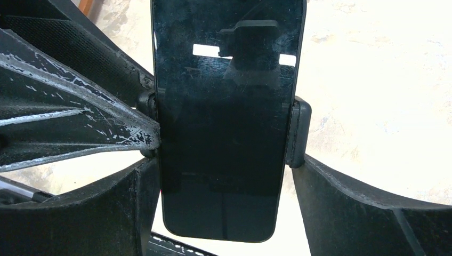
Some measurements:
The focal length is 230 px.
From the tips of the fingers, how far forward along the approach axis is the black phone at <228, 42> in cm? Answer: 1.8 centimeters
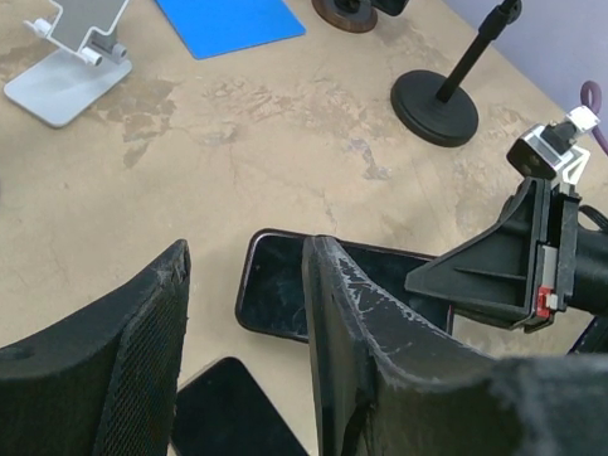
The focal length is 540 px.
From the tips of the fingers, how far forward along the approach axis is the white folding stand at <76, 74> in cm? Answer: 32.0 centimeters
